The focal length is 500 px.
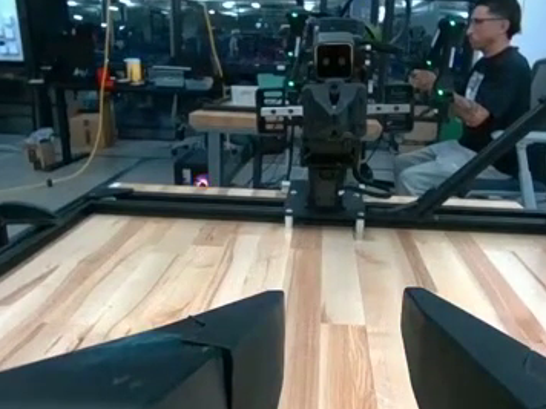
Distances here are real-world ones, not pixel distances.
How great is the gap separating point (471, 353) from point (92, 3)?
15.066 feet

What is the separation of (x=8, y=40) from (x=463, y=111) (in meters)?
3.705

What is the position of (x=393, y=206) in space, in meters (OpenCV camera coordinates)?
(0.199, 0.003, 0.812)

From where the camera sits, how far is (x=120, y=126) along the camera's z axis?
4965 mm

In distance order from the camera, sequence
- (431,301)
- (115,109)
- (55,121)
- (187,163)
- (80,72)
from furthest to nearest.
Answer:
1. (115,109)
2. (55,121)
3. (80,72)
4. (187,163)
5. (431,301)

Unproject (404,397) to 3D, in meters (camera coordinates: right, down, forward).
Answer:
(0.102, 0.151, 0.375)

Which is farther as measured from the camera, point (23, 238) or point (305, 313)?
point (23, 238)

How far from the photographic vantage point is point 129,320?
48.3 cm

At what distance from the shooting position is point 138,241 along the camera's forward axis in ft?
2.261

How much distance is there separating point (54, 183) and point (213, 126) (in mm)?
2407

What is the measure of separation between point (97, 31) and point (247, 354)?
432.0 centimetres

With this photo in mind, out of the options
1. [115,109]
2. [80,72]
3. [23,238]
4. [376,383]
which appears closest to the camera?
[376,383]

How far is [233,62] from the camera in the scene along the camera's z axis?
4.111m

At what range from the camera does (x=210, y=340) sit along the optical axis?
7.2 centimetres

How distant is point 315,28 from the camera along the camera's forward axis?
0.614 meters

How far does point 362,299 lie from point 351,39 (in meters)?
0.296

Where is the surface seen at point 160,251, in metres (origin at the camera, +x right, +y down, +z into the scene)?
(-0.146, 0.063, 0.654)

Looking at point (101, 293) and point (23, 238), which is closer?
point (101, 293)

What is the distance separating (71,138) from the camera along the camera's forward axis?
15.525ft

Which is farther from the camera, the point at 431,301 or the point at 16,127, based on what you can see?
the point at 16,127

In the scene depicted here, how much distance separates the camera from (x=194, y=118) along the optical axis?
2097mm

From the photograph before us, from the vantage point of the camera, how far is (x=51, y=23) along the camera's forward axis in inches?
157.57

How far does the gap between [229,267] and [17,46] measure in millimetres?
4354
